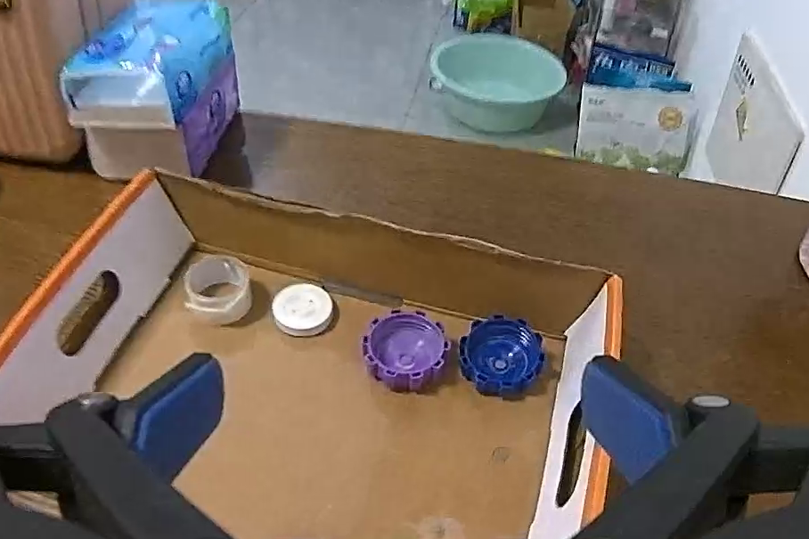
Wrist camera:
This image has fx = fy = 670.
[request] So the gripper opens to 0.08 m. Is the purple cap at (404, 347) narrow enough for it?
[reply] yes
[request] Answer up or down. In the frame, which way is the purple cap at (404, 347) from the cardboard box at (315, 455)?
[reply] up
